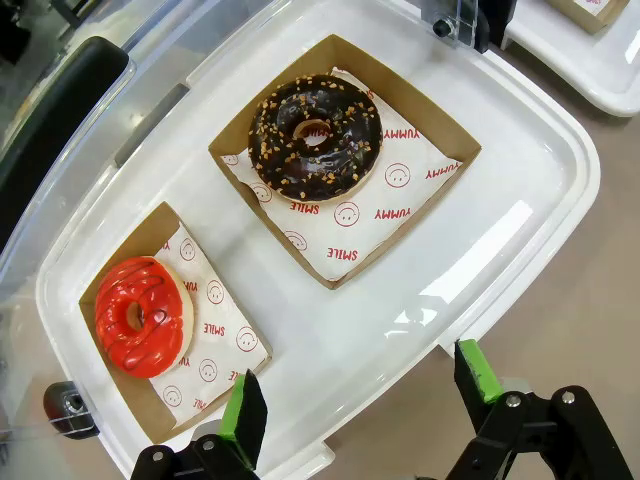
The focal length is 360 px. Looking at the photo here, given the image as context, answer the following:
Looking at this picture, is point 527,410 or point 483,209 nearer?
point 527,410

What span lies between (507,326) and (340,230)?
134 millimetres

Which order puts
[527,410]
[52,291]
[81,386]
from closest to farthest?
1. [527,410]
2. [81,386]
3. [52,291]

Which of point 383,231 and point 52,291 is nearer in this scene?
point 383,231

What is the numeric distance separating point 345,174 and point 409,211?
5.1cm

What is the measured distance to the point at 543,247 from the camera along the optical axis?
0.646ft

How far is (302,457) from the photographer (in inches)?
8.43

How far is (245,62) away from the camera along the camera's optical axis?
0.29 metres

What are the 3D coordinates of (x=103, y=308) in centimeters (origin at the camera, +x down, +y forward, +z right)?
(5.0, 24.8, -16.9)

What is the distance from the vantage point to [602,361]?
0.20 metres

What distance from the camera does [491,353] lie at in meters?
0.22

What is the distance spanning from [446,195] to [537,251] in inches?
2.84

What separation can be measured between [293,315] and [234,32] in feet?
0.81

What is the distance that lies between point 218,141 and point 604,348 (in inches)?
12.75

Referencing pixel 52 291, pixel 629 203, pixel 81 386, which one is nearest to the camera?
pixel 629 203

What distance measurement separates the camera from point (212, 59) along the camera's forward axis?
28.2 cm

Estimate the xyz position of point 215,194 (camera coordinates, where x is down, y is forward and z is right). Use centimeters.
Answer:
(-3.9, 27.5, -8.1)

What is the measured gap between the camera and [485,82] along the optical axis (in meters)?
0.23

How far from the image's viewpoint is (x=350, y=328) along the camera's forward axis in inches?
9.36

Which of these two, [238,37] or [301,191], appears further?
[238,37]

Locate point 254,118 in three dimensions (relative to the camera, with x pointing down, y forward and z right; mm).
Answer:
(-88, 240, -45)

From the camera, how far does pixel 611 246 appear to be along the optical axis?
206 millimetres

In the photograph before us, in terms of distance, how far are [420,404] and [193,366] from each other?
6.72 inches
